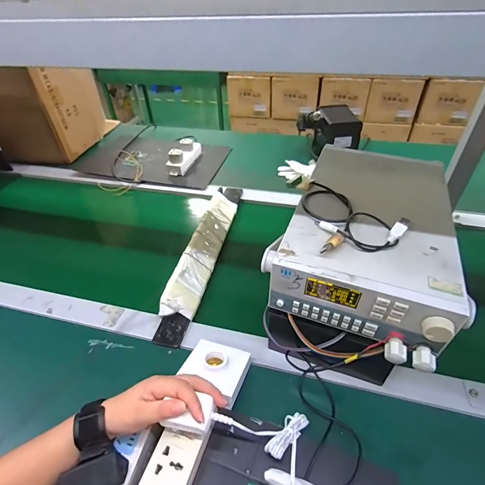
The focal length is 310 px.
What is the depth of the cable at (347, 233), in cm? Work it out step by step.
Edge pixels: (301, 200), (399, 240)
Physical span ≈ 14.9 cm
Apparent span = √((399 - 301)² + (240 - 200)²) = 106 px
Distance from the camera = focal length × physical span / apparent span = 310 × 14.9 / 106 = 43.6 cm
